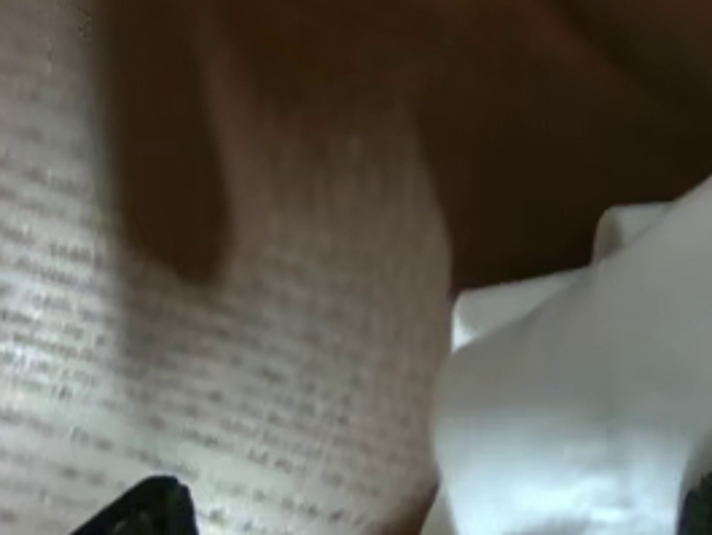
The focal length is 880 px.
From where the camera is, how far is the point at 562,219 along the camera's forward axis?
0.124m

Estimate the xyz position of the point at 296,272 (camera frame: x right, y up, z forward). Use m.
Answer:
(-0.008, -0.001, 0.122)

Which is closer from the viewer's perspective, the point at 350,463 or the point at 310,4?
the point at 310,4

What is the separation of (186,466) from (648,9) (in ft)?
0.302

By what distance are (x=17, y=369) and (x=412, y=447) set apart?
5.7 cm

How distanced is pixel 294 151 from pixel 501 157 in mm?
28

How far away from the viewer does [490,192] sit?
12.1cm

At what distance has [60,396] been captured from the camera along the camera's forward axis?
125 mm

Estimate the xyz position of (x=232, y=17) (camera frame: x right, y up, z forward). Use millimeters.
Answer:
(-15, 32, 110)

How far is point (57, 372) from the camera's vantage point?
124 mm

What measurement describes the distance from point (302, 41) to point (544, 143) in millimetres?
36

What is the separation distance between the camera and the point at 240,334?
12.5 centimetres

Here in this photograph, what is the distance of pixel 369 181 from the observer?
11.9 centimetres

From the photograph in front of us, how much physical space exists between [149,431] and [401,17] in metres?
0.067

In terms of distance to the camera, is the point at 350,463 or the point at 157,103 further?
the point at 350,463

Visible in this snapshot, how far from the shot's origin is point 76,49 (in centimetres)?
11.0

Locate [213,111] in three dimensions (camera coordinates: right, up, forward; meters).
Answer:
(-0.018, 0.020, 0.114)

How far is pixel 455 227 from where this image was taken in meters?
0.123

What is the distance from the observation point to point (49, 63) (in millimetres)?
110
